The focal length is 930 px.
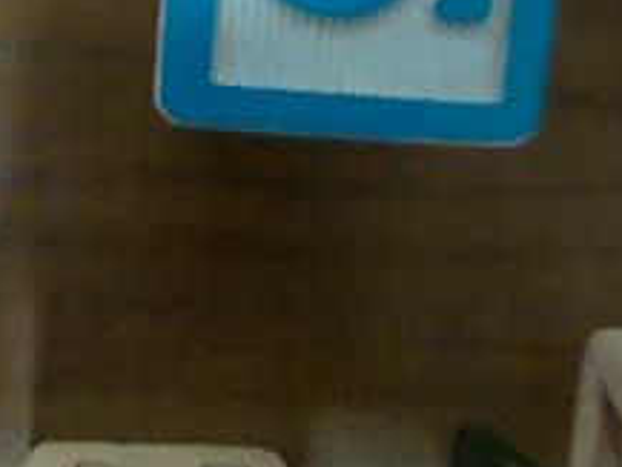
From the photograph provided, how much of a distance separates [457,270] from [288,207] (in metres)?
0.020

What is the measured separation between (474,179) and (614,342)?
2.3 centimetres

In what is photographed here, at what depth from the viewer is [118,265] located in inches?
4.11

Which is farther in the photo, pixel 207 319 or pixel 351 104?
pixel 207 319

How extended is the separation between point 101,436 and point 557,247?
56mm

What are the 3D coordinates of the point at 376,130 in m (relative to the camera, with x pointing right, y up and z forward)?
(0.005, 0.008, 0.075)

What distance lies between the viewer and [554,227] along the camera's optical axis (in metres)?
0.110

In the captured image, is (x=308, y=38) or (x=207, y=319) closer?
(x=308, y=38)

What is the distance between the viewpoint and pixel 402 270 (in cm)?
10.9

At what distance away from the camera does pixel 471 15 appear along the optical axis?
2.91 inches

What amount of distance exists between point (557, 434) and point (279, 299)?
35 mm

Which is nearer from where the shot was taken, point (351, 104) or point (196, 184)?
point (351, 104)

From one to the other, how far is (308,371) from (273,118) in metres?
0.043

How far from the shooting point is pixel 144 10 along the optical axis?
10.1 cm

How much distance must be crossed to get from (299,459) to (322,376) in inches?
0.40

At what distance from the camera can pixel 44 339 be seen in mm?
105

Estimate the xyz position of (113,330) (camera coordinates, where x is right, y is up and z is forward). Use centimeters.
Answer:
(-2.3, -1.1, 10.5)

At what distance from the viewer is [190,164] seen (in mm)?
104

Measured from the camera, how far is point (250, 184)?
0.105m

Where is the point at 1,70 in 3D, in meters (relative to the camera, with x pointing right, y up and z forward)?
(-0.035, 0.018, 0.100)

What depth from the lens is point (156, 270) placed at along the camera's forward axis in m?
0.105
